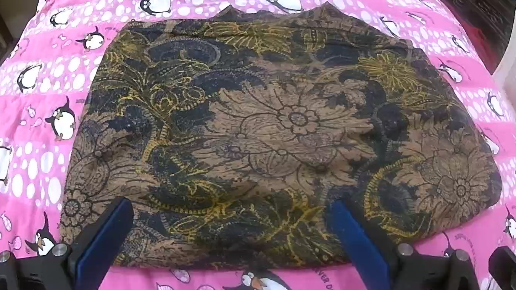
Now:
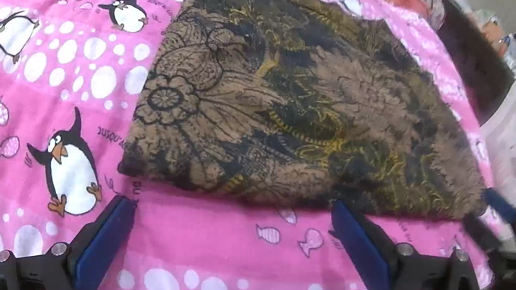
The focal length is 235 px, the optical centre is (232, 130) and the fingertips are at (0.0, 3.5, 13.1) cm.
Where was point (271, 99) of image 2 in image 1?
[147, 185]
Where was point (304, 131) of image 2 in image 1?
[181, 205]
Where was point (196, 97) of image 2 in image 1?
[89, 203]
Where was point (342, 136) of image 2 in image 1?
[223, 200]
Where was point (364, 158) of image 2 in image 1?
[254, 218]
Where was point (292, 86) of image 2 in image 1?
[167, 165]
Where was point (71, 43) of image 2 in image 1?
[33, 161]
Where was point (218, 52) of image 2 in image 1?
[104, 156]
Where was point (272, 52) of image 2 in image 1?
[160, 128]
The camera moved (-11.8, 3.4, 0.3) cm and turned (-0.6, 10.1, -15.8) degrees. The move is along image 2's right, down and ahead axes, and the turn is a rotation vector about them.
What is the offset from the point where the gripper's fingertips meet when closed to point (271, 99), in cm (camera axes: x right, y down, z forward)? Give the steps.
Same point in image 1: (147, 185)
Lens distortion: small
Without the rotation = (147, 185) rotated by (0.6, -10.1, 15.8) degrees = (84, 154)
Parallax in x = 84 - 271 = -187 px
Pixels from centre = 84 - 232 = -148 px
Depth = (focal length · move right - pixels from centre · move ahead) / parallax = (235 · (-11.8) - (-148) · 0.3) / (-187) = (-2773 - (-44.4)) / (-187) = -2728.6 / (-187) = 14.6 cm
Right of the camera = (x - centre x) · depth / focal length = (271 - 232) · 14.6 / 235 = 2.4 cm
Down from the camera = (y - centre y) · depth / focal length = (99 - 130) · 14.6 / 235 = -1.9 cm
From the fingertips = (right, down, depth) - fingertips = (2.4, -1.9, 14.6) - (0.0, 3.5, 13.1) = (2.4, -5.4, 1.5) cm
Between the fingers? no
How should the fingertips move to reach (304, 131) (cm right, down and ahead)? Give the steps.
Same point in image 1: (181, 205)
Lens distortion: small
Without the rotation = (181, 205) rotated by (0.6, -10.1, 15.8) degrees = (116, 183)
Parallax in x = 116 - 304 = -188 px
Pixels from centre = 116 - 232 = -116 px
Depth = (focal length · move right - pixels from centre · move ahead) / parallax = (235 · (-11.8) - (-116) · 0.3) / (-188) = (-2773 - (-34.8)) / (-188) = -2738.2 / (-188) = 14.6 cm
Right of the camera = (x - centre x) · depth / focal length = (304 - 232) · 14.6 / 235 = 4.5 cm
Down from the camera = (y - centre y) · depth / focal length = (131 - 130) · 14.6 / 235 = 0.1 cm
From the fingertips = (right, down, depth) - fingertips = (4.5, 0.1, 14.6) - (0.0, 3.5, 13.1) = (4.5, -3.4, 1.5) cm
Between the fingers? no
